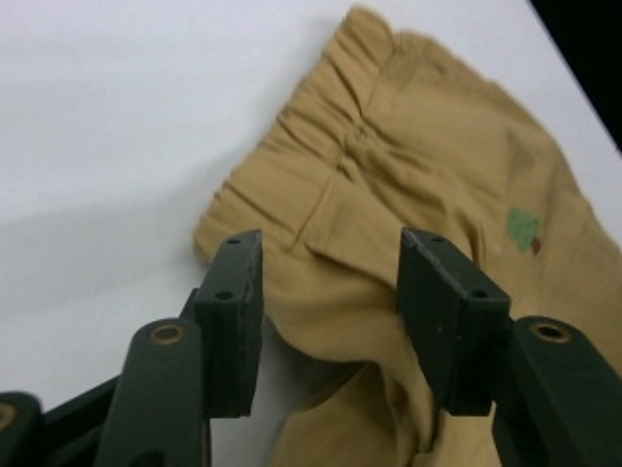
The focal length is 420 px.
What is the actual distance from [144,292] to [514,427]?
12.8 centimetres

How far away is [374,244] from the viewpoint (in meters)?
0.169

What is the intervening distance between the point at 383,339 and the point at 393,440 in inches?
1.62

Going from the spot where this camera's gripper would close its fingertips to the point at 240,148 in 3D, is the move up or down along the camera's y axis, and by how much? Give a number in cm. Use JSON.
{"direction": "up", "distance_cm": 4.7}

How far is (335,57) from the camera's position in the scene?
0.218 m

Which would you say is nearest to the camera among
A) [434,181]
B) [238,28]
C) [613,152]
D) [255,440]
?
[255,440]

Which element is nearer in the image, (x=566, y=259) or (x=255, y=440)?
(x=255, y=440)

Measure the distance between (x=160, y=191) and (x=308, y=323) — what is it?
3.16 inches

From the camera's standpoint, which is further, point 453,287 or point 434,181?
point 434,181

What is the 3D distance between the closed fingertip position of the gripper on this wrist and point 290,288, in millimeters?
49

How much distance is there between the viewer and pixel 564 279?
27.1cm

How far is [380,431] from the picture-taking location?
0.506 ft

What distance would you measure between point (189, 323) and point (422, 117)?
0.192 metres

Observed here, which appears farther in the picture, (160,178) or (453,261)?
(160,178)

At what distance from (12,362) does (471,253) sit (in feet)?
0.577

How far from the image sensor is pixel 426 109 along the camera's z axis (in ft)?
0.768

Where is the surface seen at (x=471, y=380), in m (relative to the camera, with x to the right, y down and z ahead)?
(0.028, 0.026, 0.075)

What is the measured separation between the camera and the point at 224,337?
0.071 meters

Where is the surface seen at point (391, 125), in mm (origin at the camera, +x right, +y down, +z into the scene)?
(40, -54, 214)

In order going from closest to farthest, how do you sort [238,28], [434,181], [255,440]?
[255,440] → [434,181] → [238,28]

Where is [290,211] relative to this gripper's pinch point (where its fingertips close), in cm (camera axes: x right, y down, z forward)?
(-1.4, -1.7, 6.1)

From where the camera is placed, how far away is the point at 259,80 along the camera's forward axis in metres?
0.218

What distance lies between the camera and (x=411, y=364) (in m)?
0.135

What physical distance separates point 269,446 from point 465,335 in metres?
0.112

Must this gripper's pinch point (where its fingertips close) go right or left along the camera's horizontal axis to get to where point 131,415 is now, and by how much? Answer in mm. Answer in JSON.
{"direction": "left", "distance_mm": 28}

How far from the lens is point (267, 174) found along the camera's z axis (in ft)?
0.589

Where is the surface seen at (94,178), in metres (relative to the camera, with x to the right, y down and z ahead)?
(-0.083, -0.021, 0.159)
